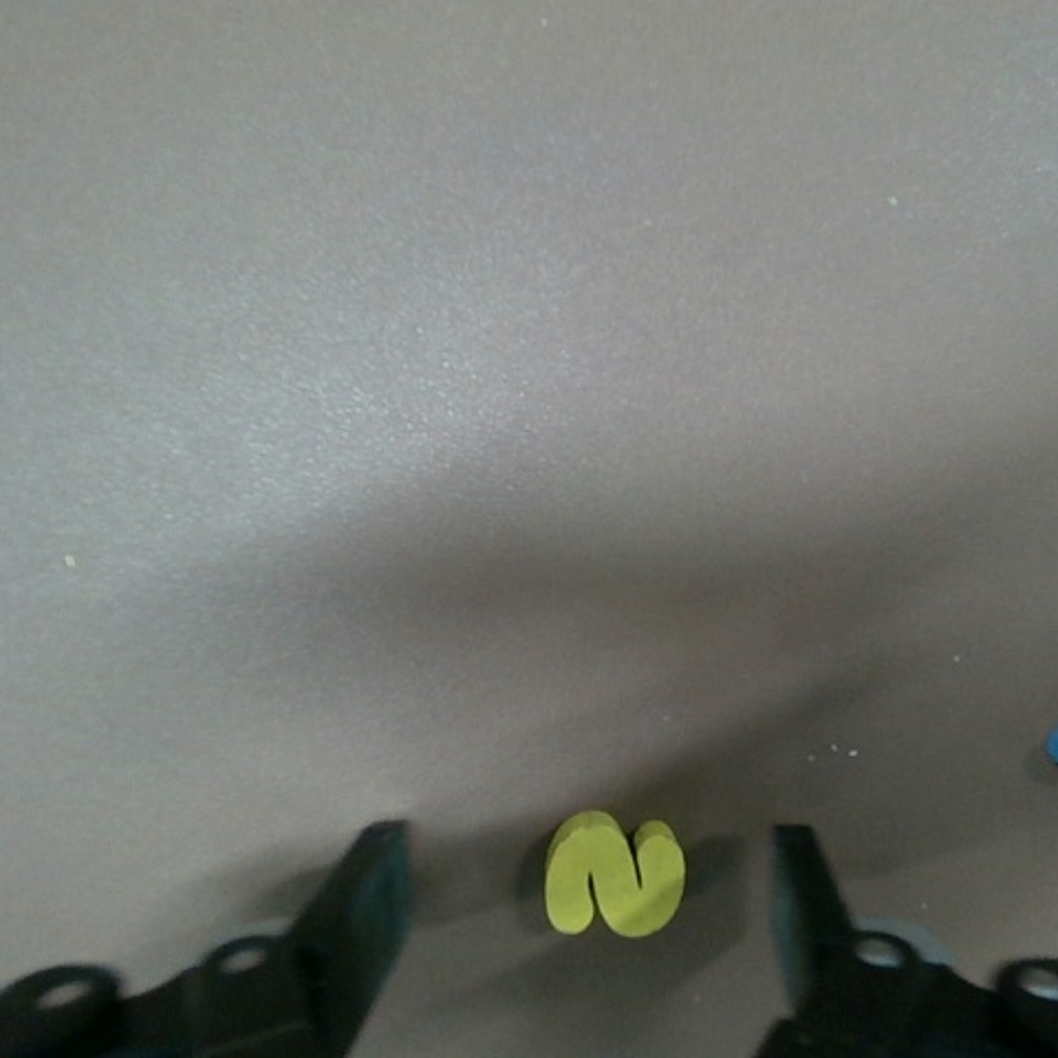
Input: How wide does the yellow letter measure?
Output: 2.4cm
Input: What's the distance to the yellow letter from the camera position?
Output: 15.1cm
